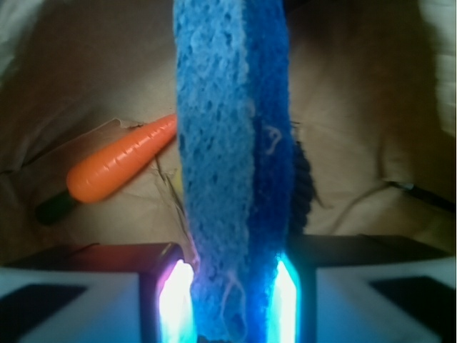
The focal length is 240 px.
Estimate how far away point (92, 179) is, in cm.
15.0
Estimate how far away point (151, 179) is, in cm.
17.5
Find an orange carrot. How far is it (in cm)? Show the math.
Location: (107, 169)
Edge pixels: (114, 142), (135, 173)
Span in the image = sqrt((135 - 114)**2 + (173 - 142)**2) = 37 px
Physical span ~ 2.4 cm
Distance = focal length * physical span / span in the image = 240 * 2.4 / 37 = 15.6 cm
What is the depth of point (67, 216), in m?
0.176
